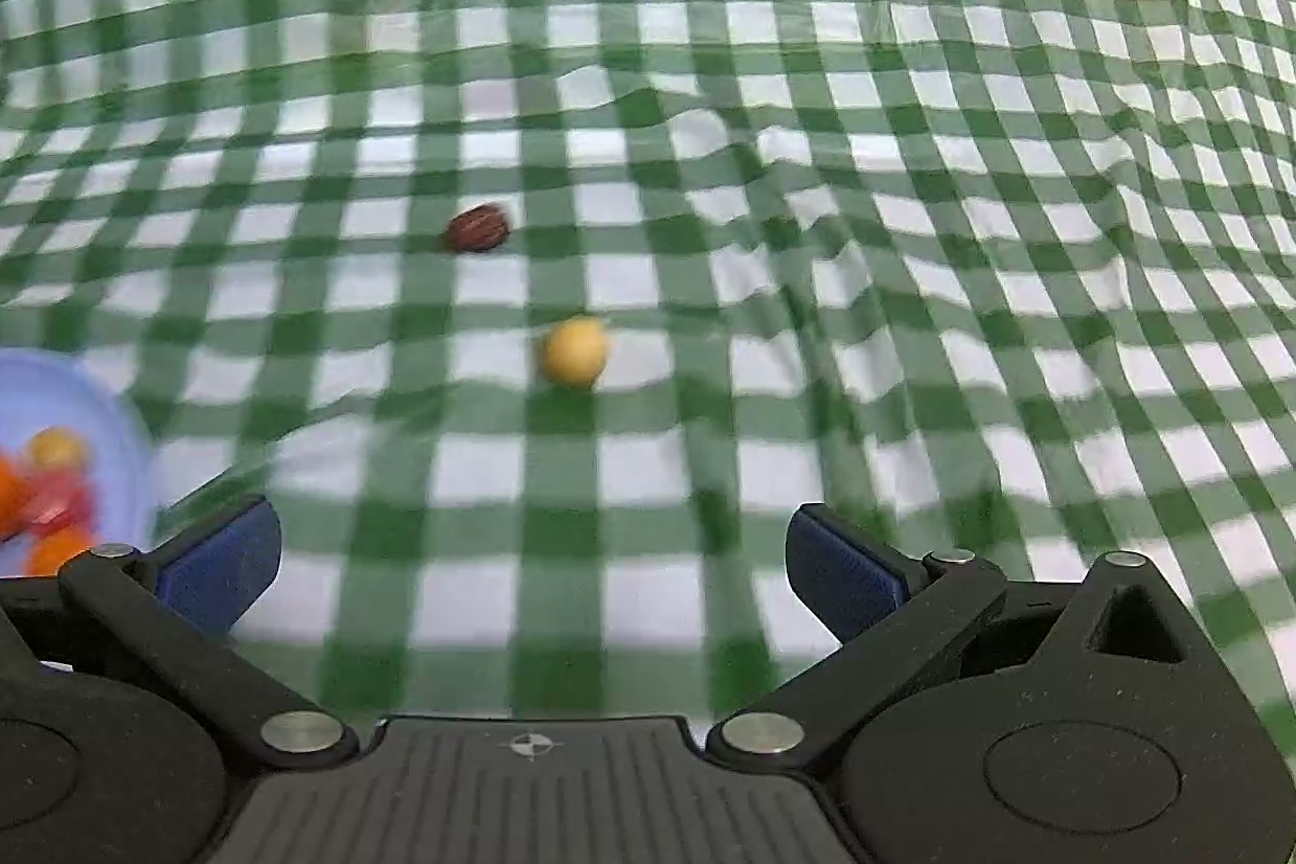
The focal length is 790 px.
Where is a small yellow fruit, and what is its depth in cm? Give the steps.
Position in the image: (578, 345)
Endpoints: (575, 317), (575, 386)
Apparent size = 386 - 317 = 69 px
Real size ~ 2.8 cm
Distance from the camera = focal length * real size / apparent size = 790 * 2.8 / 69 = 32.1 cm
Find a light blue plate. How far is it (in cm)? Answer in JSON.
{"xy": [38, 388], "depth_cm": 28.8}
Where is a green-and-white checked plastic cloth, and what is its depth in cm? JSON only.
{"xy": [892, 24], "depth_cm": 47.4}
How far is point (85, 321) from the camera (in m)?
0.339
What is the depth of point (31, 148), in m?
0.466
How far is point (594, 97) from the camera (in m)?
0.471
